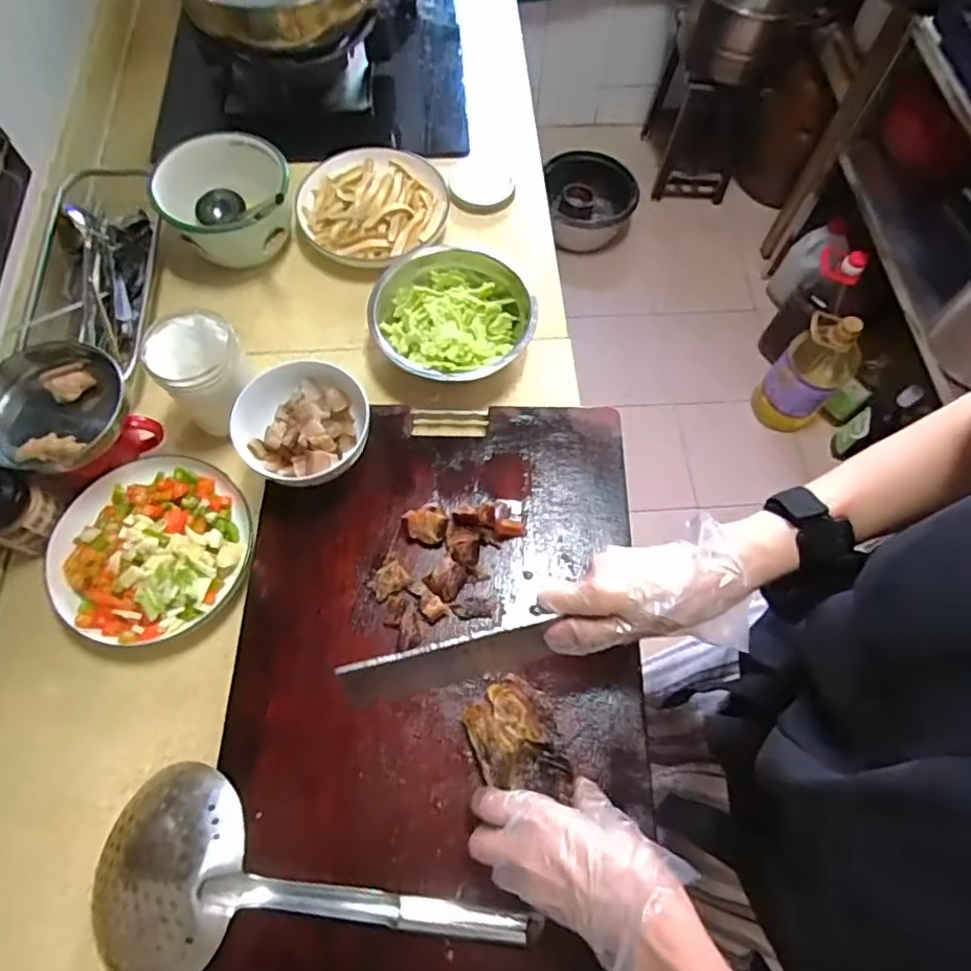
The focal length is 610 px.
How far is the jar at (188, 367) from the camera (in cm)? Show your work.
Opposite edges: (143, 342), (229, 433)
Actual span ≈ 12.2 cm
Span in pixels = √((229 - 143)² + (433 - 342)²) = 125 px
Depth = focal length × actual span / span in pixels = 610 × 12.2 / 125 = 59.5 cm
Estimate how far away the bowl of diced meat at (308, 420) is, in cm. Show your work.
Opposite edges: (229, 422), (370, 422)
Actual span ≈ 13.3 cm
Span in pixels = 370 - 229 = 141 px
Depth = focal length × actual span / span in pixels = 610 × 13.3 / 141 = 57.5 cm
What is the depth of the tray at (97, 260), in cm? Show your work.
Opposite edges: (126, 168), (78, 342)
Actual span ≈ 19.8 cm
Span in pixels = √((126 - 78)² + (342 - 168)²) = 180 px
Depth = focal length × actual span / span in pixels = 610 × 19.8 / 180 = 67.1 cm
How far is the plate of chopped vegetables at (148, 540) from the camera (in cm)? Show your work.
Opposite edges: (45, 550), (252, 550)
Actual span ≈ 19.1 cm
Span in pixels = 252 - 45 = 207 px
Depth = focal length × actual span / span in pixels = 610 × 19.1 / 207 = 56.3 cm
